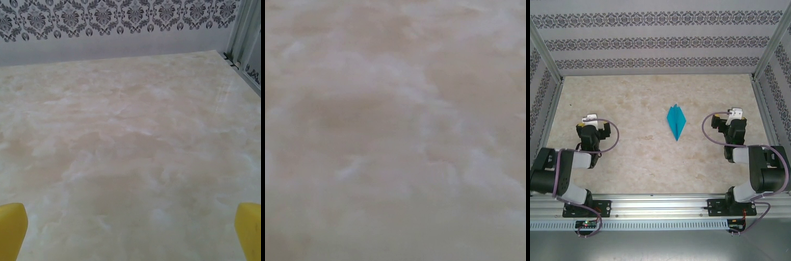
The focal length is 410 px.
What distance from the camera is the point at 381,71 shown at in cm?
25.0

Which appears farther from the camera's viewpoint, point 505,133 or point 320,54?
point 320,54

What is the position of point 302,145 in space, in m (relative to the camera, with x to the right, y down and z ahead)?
(-0.050, 0.008, 0.214)

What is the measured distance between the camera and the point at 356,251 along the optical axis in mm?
179

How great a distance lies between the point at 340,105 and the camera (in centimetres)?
23.2

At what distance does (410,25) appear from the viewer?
27.9 centimetres

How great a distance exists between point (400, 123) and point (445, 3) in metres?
0.117

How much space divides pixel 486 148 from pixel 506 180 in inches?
0.80

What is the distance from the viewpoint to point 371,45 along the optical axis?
0.265 m

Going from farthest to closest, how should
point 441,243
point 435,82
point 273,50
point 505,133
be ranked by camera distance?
point 273,50, point 435,82, point 505,133, point 441,243

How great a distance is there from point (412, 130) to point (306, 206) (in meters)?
0.068

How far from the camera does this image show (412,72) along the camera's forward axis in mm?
248

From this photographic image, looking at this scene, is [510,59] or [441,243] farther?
[510,59]

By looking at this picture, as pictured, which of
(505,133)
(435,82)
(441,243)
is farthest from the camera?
(435,82)

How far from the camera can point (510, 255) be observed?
178 mm

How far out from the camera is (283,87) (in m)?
0.242

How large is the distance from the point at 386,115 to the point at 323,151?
0.041 metres

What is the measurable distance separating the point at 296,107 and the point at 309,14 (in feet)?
0.304

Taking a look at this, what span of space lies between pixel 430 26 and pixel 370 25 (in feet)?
0.135

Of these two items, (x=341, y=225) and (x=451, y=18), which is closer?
(x=341, y=225)

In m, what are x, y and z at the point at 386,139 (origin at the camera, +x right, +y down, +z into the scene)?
(-0.005, 0.005, 0.217)

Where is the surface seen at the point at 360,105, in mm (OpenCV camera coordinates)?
(-20, -14, 232)

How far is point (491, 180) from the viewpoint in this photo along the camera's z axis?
20.1cm
